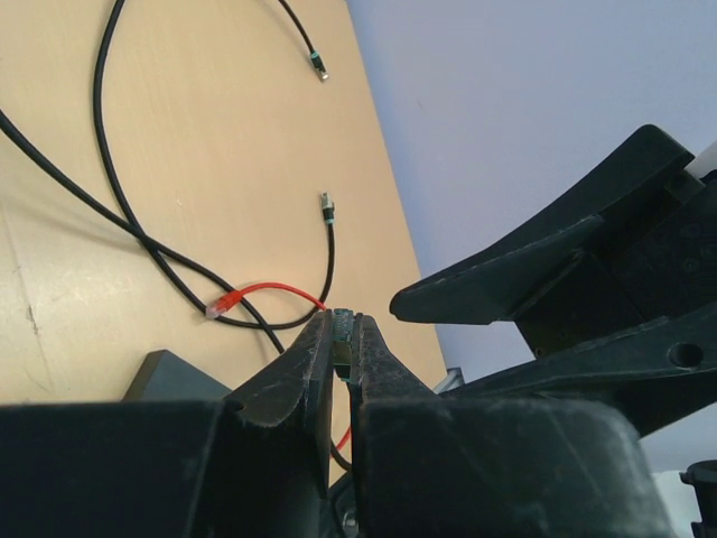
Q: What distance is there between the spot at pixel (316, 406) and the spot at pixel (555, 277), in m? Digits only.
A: 0.144
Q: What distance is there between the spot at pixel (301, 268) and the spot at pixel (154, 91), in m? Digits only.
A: 0.239
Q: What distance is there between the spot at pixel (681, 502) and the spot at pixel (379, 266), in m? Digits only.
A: 0.447
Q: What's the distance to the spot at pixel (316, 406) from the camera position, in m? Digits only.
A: 0.086
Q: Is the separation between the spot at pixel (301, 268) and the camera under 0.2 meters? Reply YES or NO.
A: NO.
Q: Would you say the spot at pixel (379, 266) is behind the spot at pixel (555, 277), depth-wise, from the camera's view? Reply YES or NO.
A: YES.
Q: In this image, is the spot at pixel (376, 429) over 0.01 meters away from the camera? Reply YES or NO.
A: YES.
